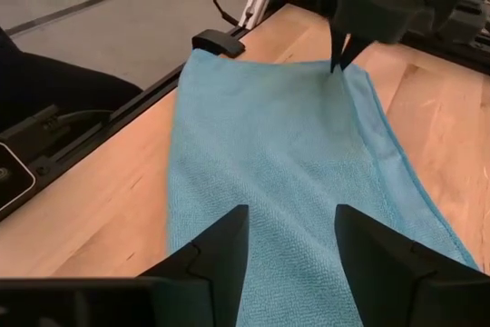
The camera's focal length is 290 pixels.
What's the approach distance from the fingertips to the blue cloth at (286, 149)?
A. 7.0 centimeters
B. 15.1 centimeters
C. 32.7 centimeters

B

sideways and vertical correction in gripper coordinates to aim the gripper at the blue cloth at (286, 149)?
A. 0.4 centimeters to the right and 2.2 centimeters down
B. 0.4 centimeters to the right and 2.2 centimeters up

A

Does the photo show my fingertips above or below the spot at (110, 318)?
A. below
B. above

B

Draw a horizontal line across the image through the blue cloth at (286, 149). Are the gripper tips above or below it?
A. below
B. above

A

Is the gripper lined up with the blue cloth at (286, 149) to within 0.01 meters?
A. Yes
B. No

B

